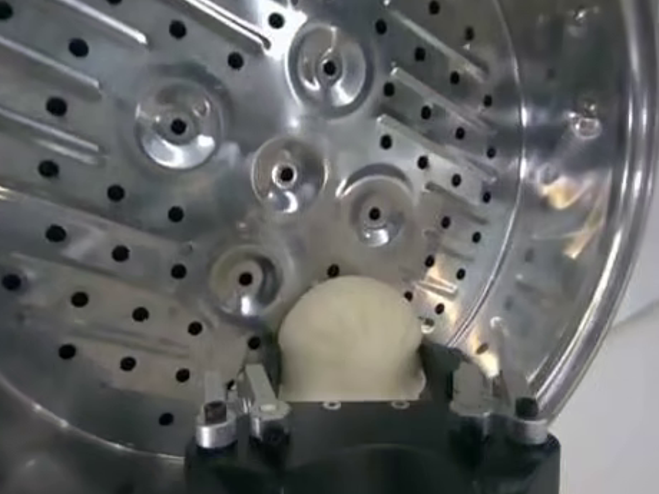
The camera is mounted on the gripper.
Prompt: distance from camera to the perforated tray at (229, 192) (cm)?
Response: ~20.5 cm

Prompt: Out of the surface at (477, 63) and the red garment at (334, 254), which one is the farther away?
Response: no red garment visible

